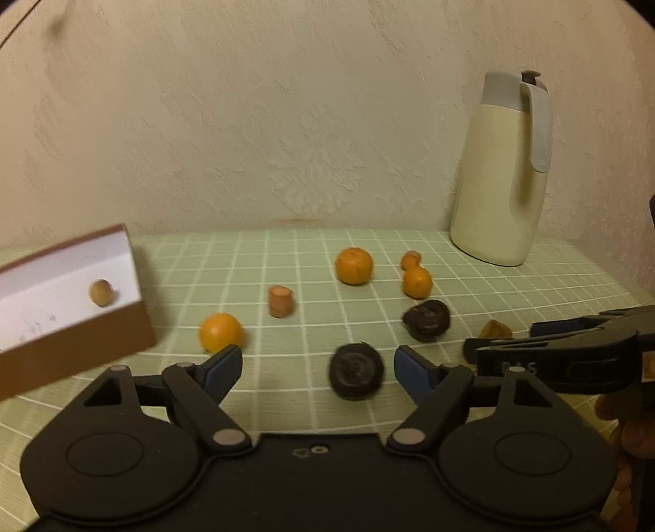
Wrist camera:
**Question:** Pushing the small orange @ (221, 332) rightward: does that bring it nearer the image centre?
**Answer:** Yes

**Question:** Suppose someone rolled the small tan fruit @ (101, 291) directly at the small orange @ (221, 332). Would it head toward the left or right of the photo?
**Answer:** Right

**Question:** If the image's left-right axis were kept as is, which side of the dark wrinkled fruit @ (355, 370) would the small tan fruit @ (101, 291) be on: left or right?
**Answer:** Left

